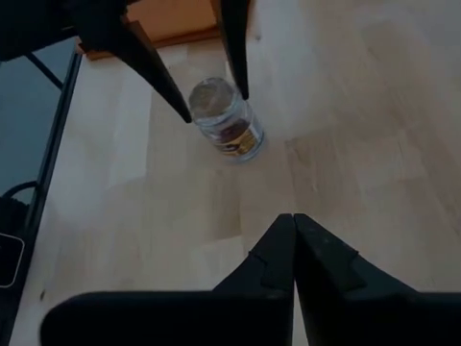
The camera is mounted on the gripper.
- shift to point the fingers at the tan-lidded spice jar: 4 cm left, 2 cm up.
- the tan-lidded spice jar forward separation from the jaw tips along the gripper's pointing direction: 12 cm.
